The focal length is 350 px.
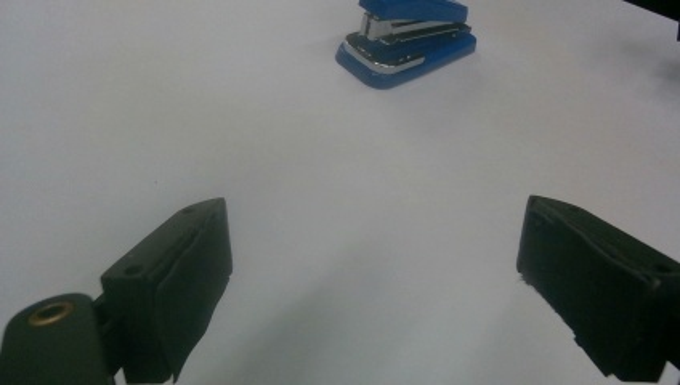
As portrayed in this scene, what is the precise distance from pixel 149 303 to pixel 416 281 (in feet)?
0.406

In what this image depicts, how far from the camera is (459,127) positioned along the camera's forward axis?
24.2 centimetres

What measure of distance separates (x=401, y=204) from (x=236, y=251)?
8.9 centimetres

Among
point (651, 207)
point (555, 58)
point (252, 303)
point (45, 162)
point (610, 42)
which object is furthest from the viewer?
point (610, 42)

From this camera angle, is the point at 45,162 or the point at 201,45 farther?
the point at 201,45

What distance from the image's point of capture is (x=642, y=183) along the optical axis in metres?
0.232

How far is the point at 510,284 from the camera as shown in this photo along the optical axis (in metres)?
0.167

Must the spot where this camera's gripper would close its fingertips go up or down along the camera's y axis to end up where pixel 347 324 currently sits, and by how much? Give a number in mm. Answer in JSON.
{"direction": "down", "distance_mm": 48}

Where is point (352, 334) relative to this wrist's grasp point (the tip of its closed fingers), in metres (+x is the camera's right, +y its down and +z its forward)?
(-0.005, 0.051, 0.028)

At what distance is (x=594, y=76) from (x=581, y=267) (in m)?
0.342

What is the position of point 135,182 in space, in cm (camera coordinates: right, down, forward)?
(-10.2, -0.5, 17.3)

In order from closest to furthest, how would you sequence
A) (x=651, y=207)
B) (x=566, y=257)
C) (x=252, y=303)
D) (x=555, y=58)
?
1. (x=566, y=257)
2. (x=252, y=303)
3. (x=651, y=207)
4. (x=555, y=58)

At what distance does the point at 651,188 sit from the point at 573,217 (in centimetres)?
21.8

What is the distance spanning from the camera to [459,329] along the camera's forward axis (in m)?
0.149

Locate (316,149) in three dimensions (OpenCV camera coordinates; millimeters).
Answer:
(-13, -25, 207)

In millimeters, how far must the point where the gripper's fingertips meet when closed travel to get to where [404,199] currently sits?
84

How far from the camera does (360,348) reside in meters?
0.138

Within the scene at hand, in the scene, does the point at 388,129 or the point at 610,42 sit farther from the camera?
the point at 610,42

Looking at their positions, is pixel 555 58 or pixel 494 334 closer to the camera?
pixel 494 334

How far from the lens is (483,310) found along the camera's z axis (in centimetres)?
15.6

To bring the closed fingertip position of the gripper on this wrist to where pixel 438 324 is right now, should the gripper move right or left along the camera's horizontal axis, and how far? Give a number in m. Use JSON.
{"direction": "right", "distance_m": 0.032}

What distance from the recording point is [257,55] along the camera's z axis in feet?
0.864

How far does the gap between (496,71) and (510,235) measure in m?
0.179

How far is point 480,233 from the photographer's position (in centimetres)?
18.4

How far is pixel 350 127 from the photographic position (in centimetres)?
22.5

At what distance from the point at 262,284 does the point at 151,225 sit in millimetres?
59

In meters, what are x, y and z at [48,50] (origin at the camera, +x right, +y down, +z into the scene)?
(-0.193, -0.094, 0.230)
